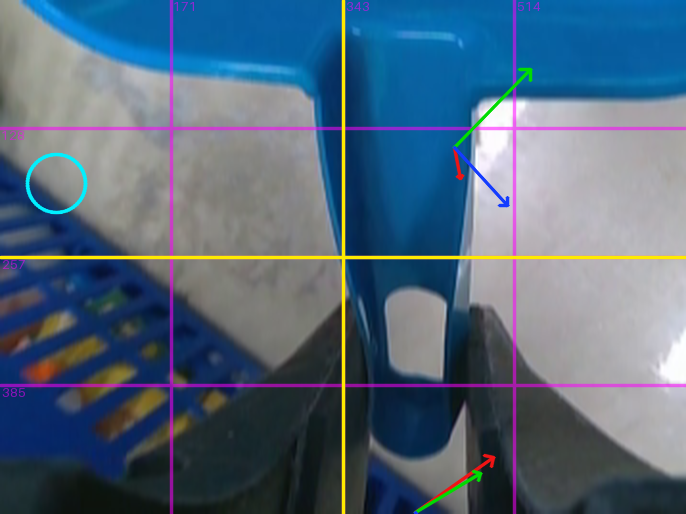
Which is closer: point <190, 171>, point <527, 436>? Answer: Point <527, 436>
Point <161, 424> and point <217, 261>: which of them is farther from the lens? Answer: Point <217, 261>
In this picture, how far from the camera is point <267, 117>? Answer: Approx. 12.4 inches
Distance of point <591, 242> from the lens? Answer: Approx. 10.9 inches
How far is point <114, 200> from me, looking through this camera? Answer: Approx. 14.2 inches
